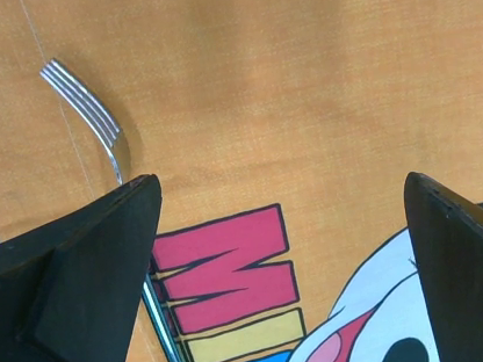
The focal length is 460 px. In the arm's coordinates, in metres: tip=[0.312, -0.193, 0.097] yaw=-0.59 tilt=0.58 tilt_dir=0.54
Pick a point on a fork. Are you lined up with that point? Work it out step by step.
Fork: pixel (58, 77)
Spot straight below the gripper: (238, 112)
Error right in the picture ≈ -0.079 m
Error up in the picture ≈ 0.024 m
Picture right, in the arm's axes = (cos(yaw), sin(yaw)) = (cos(-0.59), sin(-0.59)) = (0.831, -0.556)
Picture up, in the arm's axes = (-sin(yaw), cos(yaw)) = (0.556, 0.831)
Move = error right × picture right + error up × picture up = -0.079 × (0.831, -0.556) + 0.024 × (0.556, 0.831) = (-0.052, 0.064) m
Target = tip + move = (0.312, -0.193) + (-0.052, 0.064) = (0.260, -0.129) m
Length of the move = √((-0.052)² + 0.064²) = 0.082 m
Lined up (within 0.02 m)? 0.082 ≥ 0.02, so no
